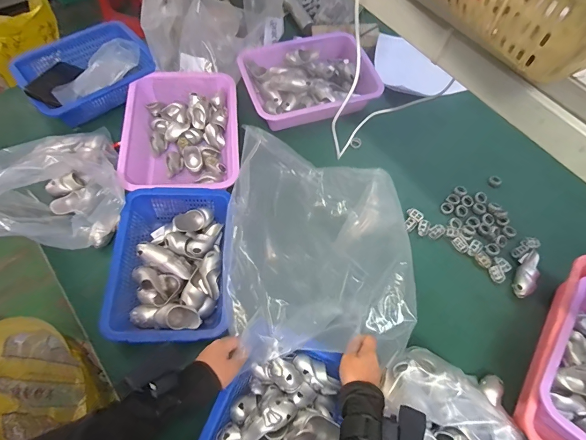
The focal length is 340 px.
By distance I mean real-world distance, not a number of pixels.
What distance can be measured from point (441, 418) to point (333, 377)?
153 mm

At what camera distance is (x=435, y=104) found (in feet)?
2.967

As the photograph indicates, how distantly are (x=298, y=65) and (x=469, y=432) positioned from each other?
0.794 m

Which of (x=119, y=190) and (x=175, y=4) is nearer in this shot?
(x=119, y=190)

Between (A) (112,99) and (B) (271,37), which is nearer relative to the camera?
(A) (112,99)

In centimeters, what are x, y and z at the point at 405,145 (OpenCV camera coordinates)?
(31.2, -20.6, 94.9)

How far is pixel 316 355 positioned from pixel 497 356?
1.124ft

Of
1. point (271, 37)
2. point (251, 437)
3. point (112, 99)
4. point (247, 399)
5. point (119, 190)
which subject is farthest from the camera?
point (271, 37)

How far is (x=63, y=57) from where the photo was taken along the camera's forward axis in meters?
0.761

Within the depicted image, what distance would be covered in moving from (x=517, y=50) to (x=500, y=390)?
1.781ft

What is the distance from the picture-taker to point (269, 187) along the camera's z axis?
25.40 inches

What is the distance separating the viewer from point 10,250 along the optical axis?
1.303 m

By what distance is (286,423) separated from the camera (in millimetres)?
454

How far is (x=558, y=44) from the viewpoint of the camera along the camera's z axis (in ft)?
0.670

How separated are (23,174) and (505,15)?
0.598m

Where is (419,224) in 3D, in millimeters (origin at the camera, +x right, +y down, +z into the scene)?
(261, 9, 708)

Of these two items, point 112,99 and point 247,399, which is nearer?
point 247,399

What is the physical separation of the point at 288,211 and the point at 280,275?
0.125 metres

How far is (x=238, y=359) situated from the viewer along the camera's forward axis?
0.465 meters

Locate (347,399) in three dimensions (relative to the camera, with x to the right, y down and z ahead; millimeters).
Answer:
(66, 216, 411)

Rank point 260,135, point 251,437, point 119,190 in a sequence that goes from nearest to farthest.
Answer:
point 251,437
point 119,190
point 260,135

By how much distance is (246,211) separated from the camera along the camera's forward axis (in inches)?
24.15

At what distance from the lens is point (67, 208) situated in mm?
653
